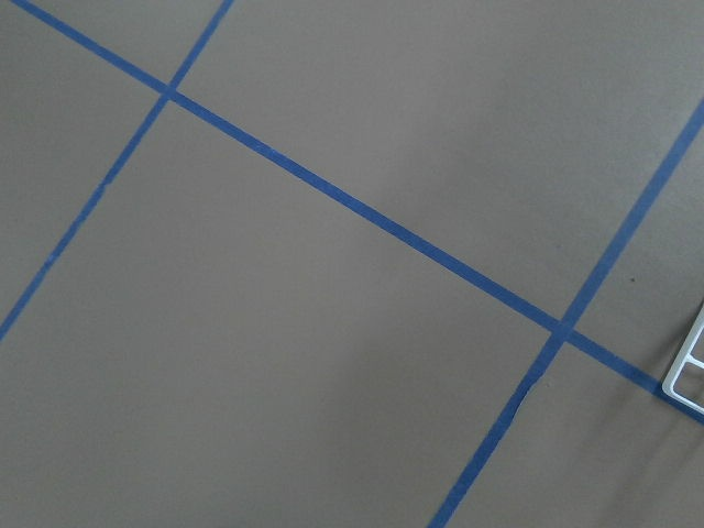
The estimated depth of the spot at pixel [171, 381] from the camera is forty-two centimetres.
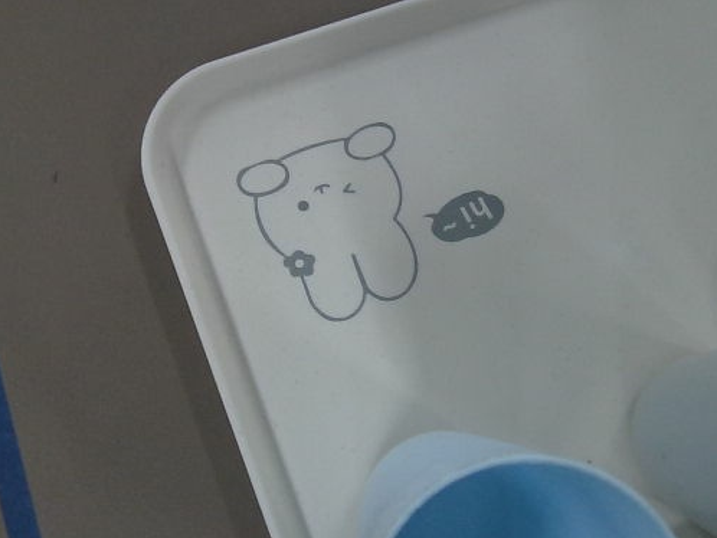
The estimated depth of the spot at pixel [415, 209] from the camera is twenty-four centimetres.
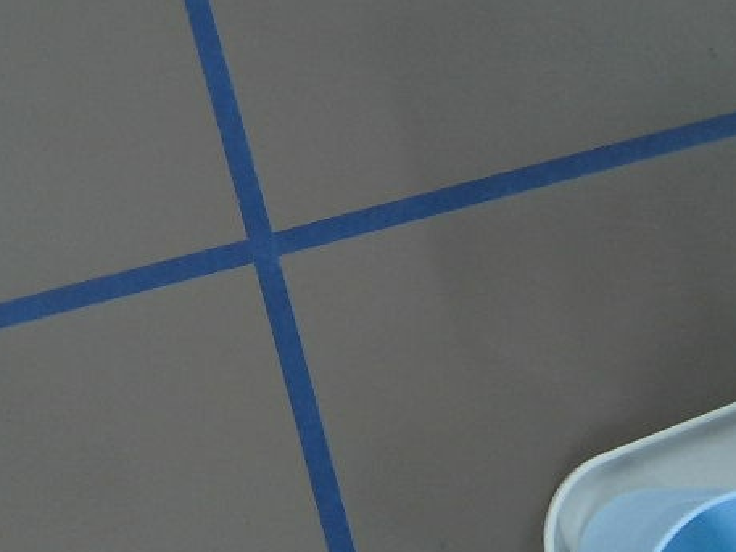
The estimated depth of the spot at pixel [498, 251] from the camera is thirty centimetres.
